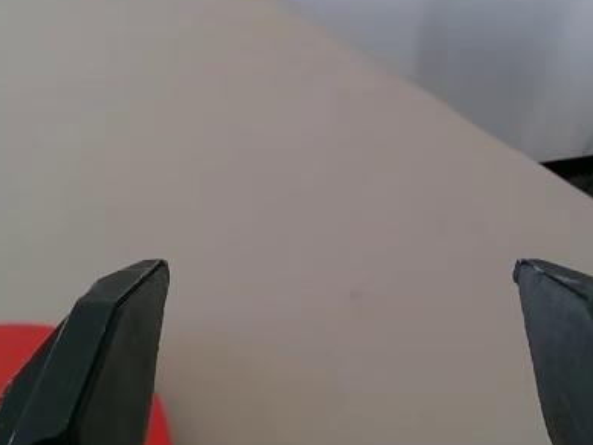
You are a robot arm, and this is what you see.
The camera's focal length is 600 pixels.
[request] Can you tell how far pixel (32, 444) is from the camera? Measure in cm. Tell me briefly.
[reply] Around 7.2 centimetres.
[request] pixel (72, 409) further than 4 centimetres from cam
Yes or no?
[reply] yes
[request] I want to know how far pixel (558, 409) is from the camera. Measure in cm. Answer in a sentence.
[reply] It's about 10.0 centimetres away.
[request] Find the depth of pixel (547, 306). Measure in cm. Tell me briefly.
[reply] Somewhere near 10.6 centimetres.
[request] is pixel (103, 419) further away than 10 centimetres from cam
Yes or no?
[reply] no
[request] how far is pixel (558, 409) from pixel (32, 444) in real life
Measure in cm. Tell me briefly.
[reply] Best guess: 8.1 centimetres.
